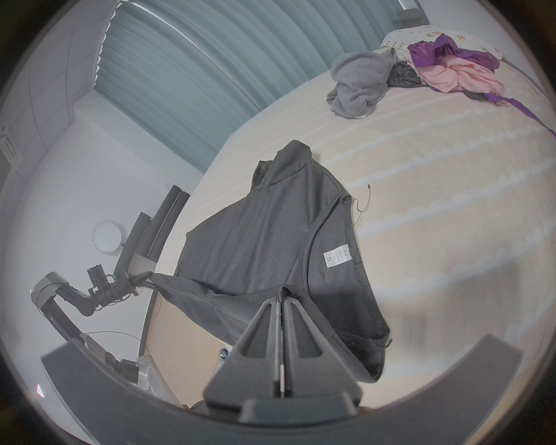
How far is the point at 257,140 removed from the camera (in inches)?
25.06

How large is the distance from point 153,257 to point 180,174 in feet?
4.690

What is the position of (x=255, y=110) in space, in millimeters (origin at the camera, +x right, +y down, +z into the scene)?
(-241, -1213, 1378)

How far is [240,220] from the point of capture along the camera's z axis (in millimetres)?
346

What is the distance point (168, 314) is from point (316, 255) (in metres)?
2.047

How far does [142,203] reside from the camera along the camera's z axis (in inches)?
69.28

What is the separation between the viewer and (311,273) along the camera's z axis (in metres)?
0.180

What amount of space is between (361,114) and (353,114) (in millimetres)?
19

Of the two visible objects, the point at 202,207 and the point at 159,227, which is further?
the point at 159,227

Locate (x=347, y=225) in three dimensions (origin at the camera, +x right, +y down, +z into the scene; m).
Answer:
(0.089, 0.004, 0.182)

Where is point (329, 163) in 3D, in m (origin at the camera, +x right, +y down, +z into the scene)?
(0.096, -0.110, 0.261)

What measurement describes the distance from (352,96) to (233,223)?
39.8 centimetres

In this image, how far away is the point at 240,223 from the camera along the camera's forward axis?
34.1 centimetres

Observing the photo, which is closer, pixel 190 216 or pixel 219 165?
pixel 190 216

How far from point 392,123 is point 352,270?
0.914ft

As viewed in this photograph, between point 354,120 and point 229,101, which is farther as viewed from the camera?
point 229,101

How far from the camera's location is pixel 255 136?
70.2 cm

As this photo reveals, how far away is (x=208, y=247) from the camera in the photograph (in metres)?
0.395

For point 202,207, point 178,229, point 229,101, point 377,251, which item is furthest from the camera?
point 229,101

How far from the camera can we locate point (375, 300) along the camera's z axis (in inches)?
4.88

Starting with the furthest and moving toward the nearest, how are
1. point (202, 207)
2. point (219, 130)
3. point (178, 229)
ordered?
point (219, 130) → point (178, 229) → point (202, 207)

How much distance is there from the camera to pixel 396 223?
0.476 ft

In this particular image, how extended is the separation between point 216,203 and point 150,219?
2109 mm
